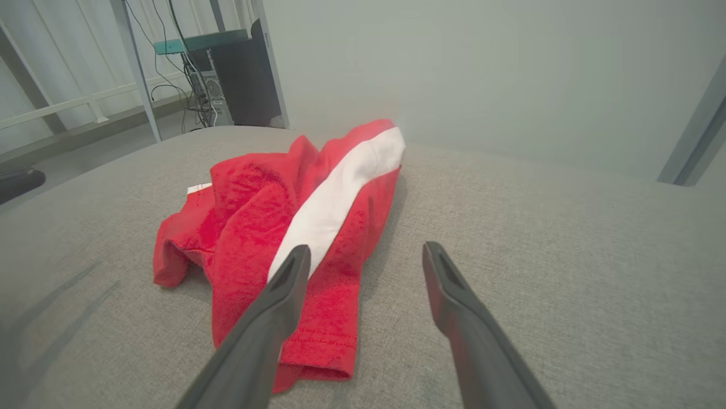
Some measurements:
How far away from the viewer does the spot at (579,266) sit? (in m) Somewhere near 0.199 m.
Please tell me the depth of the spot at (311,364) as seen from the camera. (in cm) 14.3 cm, roughly.
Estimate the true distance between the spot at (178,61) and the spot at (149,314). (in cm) Straight line: 131.3 cm.
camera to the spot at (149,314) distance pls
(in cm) That's 20.1 cm.
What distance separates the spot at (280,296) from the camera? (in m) About 0.078 m from the camera.
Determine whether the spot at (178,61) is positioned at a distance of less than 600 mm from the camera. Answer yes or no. No
